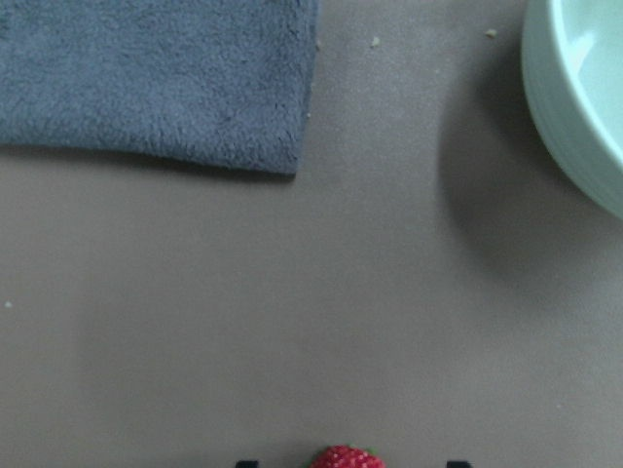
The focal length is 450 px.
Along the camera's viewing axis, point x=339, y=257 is 0.166 metres out.
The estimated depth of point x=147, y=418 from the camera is 0.157 metres.
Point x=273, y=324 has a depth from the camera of 0.162 metres.
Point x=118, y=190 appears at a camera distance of 0.165 metres.
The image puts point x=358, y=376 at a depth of 0.161 metres.
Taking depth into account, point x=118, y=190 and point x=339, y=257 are 0.085 metres apart.
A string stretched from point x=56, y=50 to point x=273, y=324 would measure 0.124 metres.
